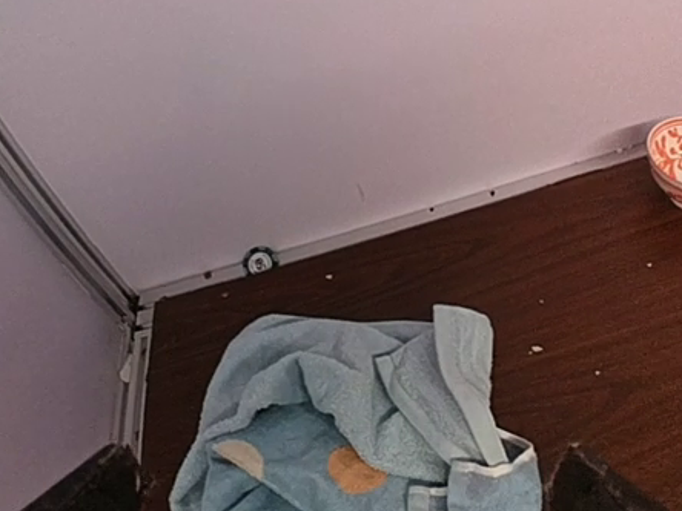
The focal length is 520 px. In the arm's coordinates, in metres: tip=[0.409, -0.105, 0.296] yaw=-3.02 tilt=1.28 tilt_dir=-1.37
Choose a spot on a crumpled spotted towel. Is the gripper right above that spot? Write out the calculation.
Crumpled spotted towel: pixel (326, 422)
Where the gripper would land: below the image
Offset right in the image ≈ -0.078 m
Offset up in the image ≈ 0.137 m
Image right, in the arm's axes = (cos(yaw), sin(yaw)) = (cos(-3.02), sin(-3.02)) = (-0.993, -0.121)
Image up, in the arm's axes = (-sin(yaw), cos(yaw)) = (0.121, -0.993)
Move = offset right × image right + offset up × image up = -0.078 × (-0.993, -0.121) + 0.137 × (0.121, -0.993) = (0.094, -0.127) m
New position = tip + move = (0.409, -0.105) + (0.094, -0.127) = (0.503, -0.232) m
Length of the move = √(0.094² + (-0.127)²) = 0.158 m
Lined up (within 0.02 m)? 0.158 ≥ 0.02, so no
